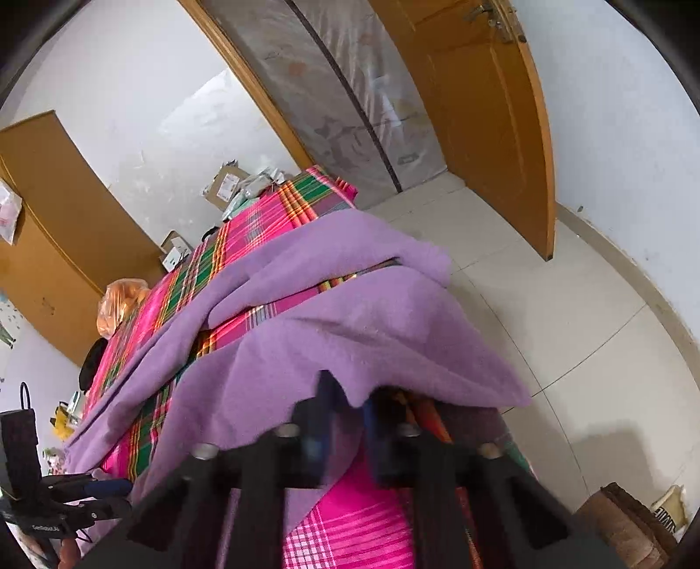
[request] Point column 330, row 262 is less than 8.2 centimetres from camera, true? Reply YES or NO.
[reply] NO
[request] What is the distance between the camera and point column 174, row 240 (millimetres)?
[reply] 1240
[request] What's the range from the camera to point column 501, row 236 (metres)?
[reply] 1.038
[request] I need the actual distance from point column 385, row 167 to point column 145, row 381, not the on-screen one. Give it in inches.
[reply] 66.6
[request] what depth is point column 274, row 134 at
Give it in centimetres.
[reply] 106.8
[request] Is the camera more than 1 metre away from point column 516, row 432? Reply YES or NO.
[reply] NO
